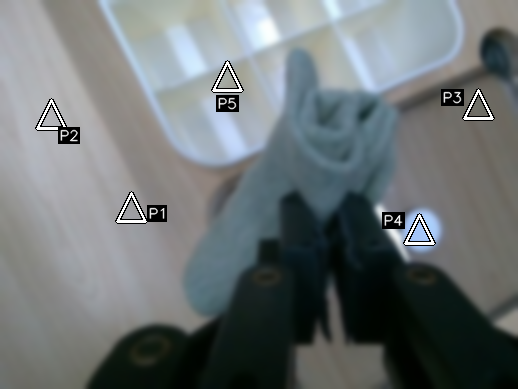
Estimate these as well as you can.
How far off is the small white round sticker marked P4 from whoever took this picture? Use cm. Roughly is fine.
28 centimetres
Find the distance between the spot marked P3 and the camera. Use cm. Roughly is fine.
30 centimetres
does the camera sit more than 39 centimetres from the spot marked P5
no
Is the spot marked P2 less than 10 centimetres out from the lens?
no
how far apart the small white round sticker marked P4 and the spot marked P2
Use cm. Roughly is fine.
29 centimetres
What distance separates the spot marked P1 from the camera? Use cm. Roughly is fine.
26 centimetres
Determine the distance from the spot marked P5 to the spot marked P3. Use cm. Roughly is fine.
23 centimetres
